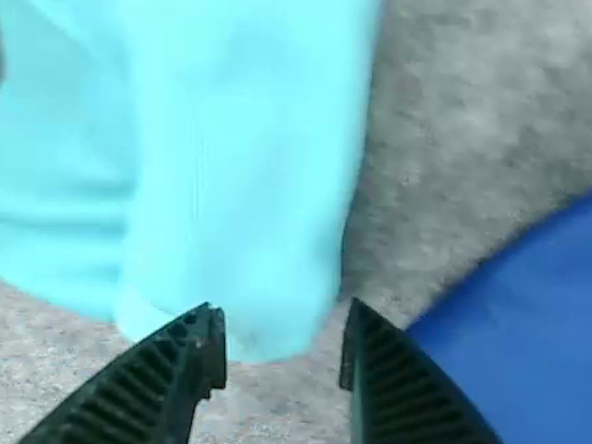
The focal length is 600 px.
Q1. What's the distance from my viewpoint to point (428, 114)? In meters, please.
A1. 0.164 m.

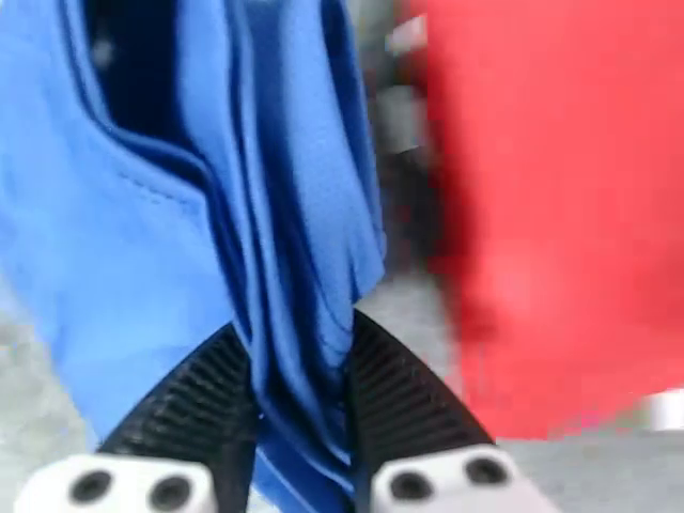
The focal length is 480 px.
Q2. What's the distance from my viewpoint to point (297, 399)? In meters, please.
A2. 0.113 m.

